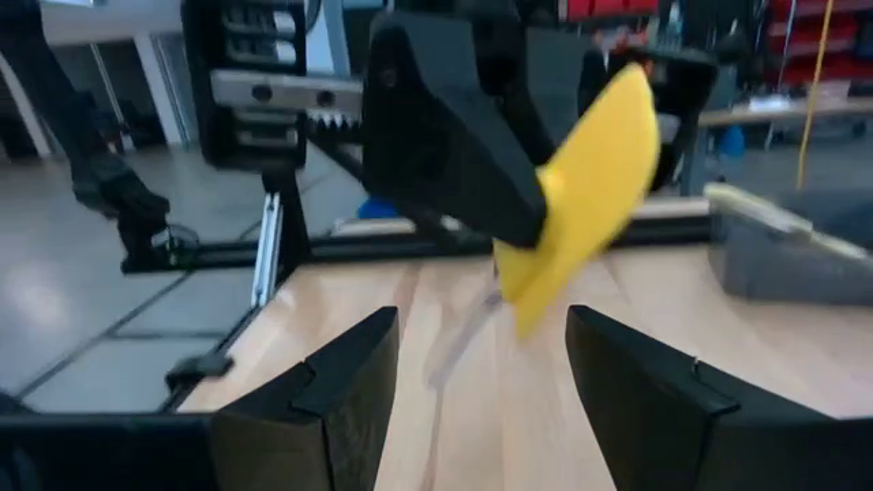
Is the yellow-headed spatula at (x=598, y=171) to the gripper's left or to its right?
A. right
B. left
A
